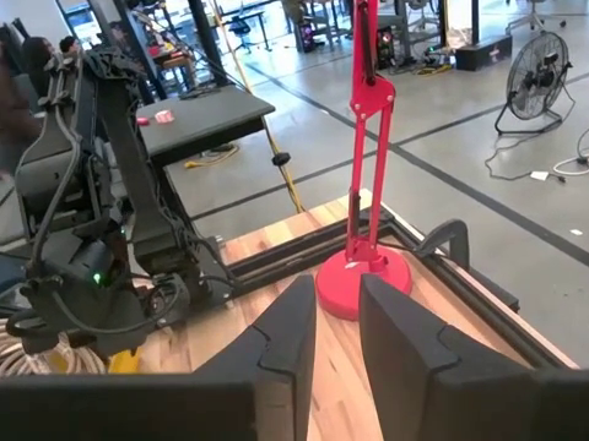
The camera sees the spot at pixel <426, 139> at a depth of 10 feet.
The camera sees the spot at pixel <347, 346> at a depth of 2 feet.
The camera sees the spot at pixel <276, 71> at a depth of 19 feet.
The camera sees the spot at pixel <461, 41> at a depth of 14 feet.
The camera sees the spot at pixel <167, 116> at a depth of 4 feet.
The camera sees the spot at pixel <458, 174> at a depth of 8 feet.
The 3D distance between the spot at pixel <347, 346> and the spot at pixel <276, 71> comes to 19 feet.
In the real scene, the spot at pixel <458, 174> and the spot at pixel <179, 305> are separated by 8 feet, point to point.
